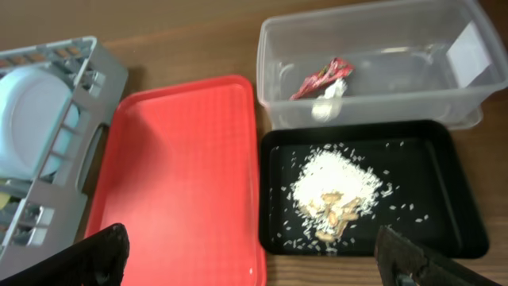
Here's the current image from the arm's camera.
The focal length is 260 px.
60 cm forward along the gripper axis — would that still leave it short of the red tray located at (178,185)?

nope

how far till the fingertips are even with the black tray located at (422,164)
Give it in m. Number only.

0.263

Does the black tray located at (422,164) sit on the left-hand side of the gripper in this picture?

nope

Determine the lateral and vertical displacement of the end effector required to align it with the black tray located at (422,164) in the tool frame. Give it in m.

0.253 to the right and 0.116 down

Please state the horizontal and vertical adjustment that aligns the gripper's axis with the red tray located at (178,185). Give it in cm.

12.8 to the left and 18.2 down

